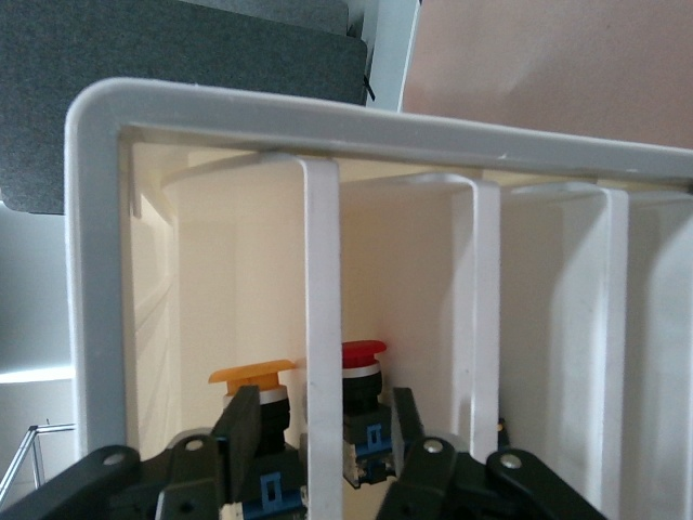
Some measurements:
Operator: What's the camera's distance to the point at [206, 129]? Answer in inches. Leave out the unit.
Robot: 4.6
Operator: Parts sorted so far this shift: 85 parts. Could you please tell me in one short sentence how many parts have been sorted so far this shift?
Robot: So far this shift, 85 parts have been sorted.
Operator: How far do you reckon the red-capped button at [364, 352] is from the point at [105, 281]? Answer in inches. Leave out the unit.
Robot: 6.1
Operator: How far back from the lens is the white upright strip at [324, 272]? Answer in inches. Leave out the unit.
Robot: 5.3
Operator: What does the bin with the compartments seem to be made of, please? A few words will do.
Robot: Hard, smooth plastic
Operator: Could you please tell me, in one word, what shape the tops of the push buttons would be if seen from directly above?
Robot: Round
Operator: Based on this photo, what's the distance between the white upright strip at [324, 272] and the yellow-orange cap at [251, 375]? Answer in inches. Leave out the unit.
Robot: 2.9
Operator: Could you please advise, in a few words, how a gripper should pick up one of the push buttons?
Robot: Grip its body gently, without pressing the top
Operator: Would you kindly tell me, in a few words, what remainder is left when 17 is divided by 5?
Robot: A remainder of two
